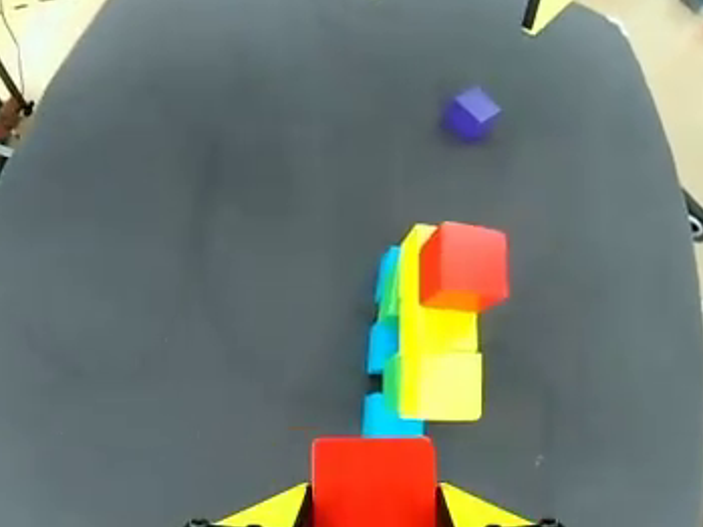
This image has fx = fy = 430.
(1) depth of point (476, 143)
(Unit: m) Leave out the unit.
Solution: 0.344
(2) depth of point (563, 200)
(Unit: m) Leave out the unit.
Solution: 0.340
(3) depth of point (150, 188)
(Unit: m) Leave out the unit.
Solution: 0.288
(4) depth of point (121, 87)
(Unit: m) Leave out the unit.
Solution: 0.319
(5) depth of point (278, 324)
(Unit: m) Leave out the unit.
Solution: 0.267
